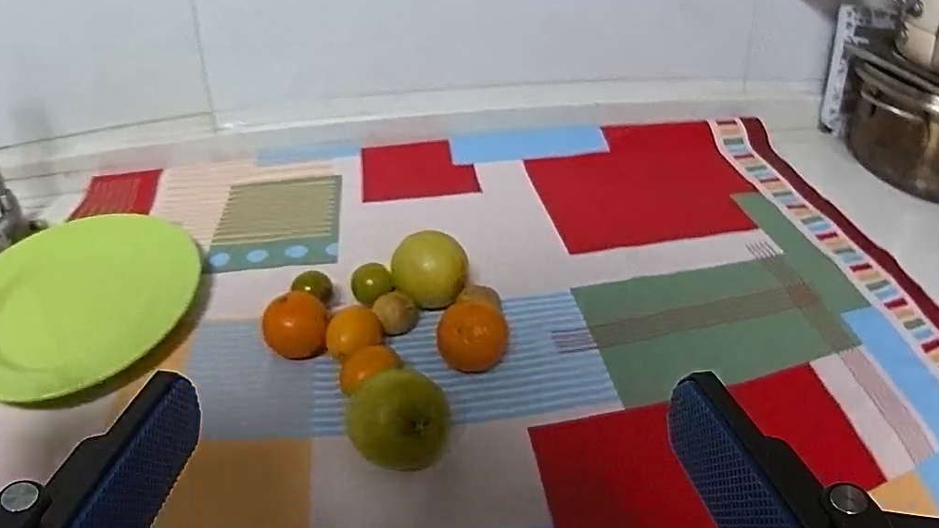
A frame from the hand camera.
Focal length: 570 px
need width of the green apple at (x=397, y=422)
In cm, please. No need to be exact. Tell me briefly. The green apple at (x=397, y=422): about 5 cm.
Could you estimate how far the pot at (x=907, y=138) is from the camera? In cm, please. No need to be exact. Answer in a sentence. It's 45 cm away.
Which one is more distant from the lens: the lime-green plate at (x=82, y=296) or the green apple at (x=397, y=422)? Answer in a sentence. The lime-green plate is further.
